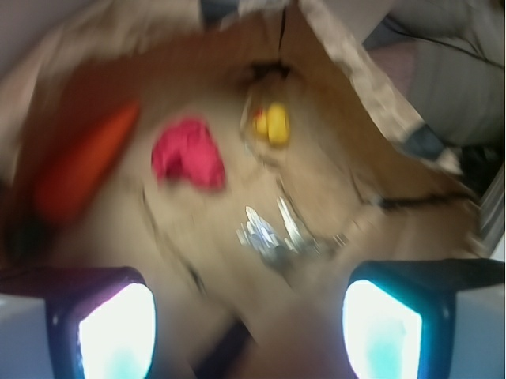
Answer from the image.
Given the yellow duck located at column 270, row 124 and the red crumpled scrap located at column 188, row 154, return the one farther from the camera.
the yellow duck

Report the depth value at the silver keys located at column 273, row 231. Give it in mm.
217 mm

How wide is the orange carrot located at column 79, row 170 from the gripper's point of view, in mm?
31 mm

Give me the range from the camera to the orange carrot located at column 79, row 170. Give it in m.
0.17 m

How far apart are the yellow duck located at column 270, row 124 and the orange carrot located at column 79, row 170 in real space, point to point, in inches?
6 in

